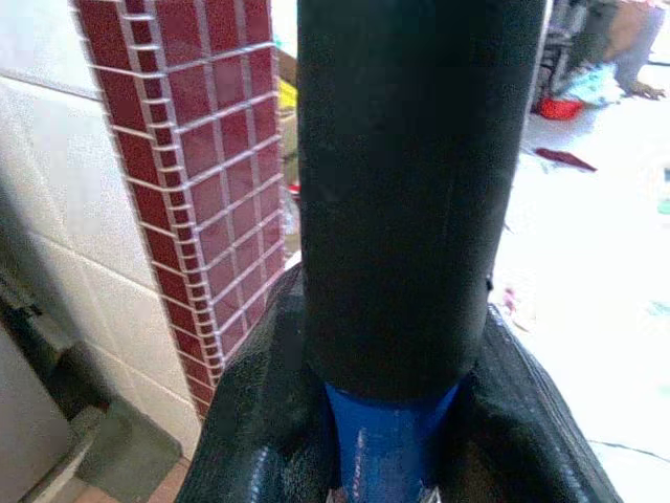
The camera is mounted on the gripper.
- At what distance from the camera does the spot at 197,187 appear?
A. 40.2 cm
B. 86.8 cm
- A.
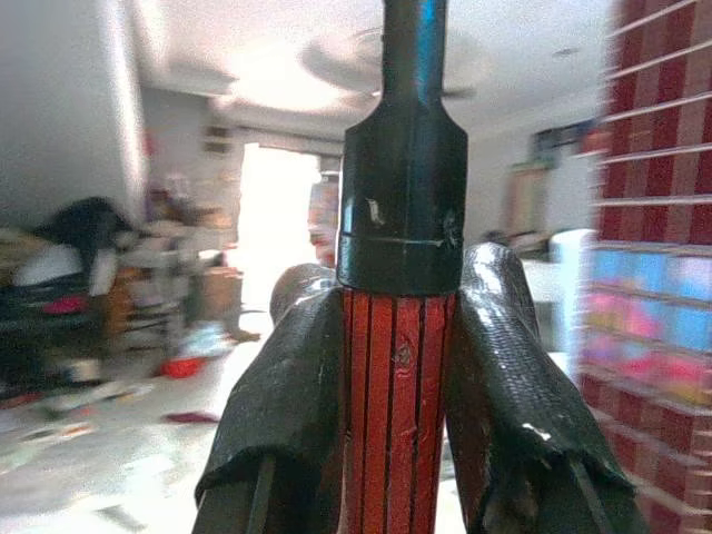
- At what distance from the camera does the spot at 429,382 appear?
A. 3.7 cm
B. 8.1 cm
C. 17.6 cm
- B.
